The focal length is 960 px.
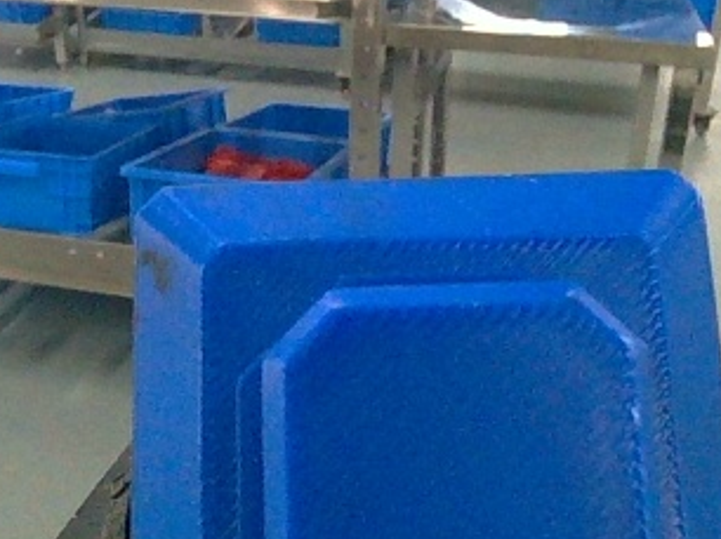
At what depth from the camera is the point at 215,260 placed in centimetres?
6.6

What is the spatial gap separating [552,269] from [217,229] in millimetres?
24

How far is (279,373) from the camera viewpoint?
66mm

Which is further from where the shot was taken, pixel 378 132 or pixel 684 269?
pixel 378 132

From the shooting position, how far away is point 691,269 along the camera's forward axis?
0.072 m

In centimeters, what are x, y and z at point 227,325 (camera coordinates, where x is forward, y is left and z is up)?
(6.7, 0.9, -0.4)

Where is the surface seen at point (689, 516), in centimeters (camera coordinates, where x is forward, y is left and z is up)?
(7.0, -2.4, -1.8)

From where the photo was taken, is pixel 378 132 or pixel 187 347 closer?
pixel 187 347

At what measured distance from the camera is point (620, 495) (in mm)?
69

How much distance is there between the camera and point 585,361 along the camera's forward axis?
6.8 centimetres

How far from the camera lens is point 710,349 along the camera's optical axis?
7.3cm

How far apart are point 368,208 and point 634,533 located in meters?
0.030

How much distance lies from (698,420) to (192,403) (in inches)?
1.45

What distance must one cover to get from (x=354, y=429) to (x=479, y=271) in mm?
14

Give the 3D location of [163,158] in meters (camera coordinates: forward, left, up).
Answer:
(1.826, 0.378, 0.214)

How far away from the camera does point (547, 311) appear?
0.223 feet

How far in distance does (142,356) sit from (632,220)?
40 millimetres

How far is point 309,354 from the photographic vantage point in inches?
2.59

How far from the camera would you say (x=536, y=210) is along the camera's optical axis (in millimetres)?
72

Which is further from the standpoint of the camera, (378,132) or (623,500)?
(378,132)

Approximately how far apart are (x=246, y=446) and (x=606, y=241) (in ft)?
0.097
